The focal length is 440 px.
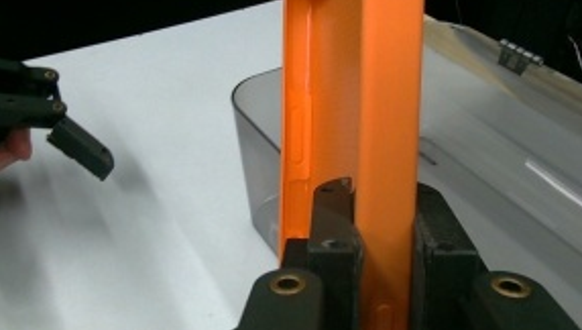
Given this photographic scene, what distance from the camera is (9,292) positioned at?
0.270m

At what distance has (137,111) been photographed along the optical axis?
1.322 ft

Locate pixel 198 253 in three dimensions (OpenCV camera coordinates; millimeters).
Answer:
(-58, 56, 284)

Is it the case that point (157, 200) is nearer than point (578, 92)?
No

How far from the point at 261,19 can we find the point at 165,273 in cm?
35.3

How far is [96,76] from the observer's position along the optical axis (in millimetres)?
447

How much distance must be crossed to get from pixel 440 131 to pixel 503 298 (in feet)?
1.052

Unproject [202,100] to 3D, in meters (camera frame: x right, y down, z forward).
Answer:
(-0.079, -0.058, 0.410)

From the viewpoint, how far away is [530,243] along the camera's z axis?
277 mm

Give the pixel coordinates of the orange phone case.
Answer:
[357,111]

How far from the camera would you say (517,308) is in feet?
0.195

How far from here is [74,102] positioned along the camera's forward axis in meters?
0.414

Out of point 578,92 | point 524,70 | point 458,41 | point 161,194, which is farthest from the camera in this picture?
point 161,194

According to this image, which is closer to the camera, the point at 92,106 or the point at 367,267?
the point at 367,267

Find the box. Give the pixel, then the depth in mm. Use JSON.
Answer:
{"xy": [509, 190], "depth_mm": 313}

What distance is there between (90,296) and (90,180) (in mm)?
103

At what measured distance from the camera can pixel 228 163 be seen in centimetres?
34.7

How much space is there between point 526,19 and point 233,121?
132.7 cm

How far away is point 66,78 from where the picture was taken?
1.461ft
